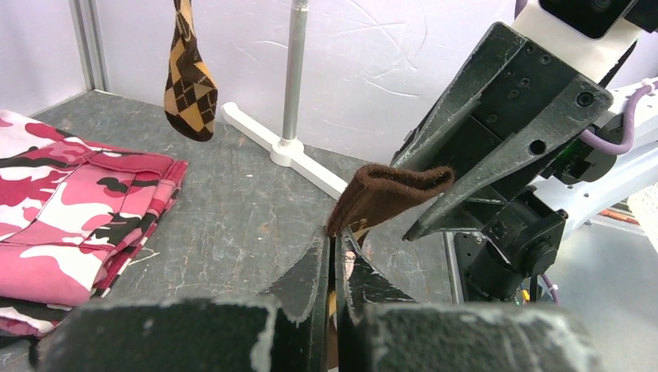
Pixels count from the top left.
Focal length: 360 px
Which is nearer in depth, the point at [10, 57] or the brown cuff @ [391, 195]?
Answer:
the brown cuff @ [391, 195]
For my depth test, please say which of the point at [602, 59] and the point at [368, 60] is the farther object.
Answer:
the point at [368, 60]
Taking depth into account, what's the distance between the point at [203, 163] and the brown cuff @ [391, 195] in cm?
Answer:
about 50.9 centimetres
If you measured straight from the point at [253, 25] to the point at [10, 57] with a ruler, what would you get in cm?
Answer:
about 38.3 centimetres
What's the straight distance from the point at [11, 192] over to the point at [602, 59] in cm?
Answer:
about 56.3 centimetres
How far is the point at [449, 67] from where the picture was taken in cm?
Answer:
about 62.7 centimetres
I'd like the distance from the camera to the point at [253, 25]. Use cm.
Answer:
about 64.2 centimetres
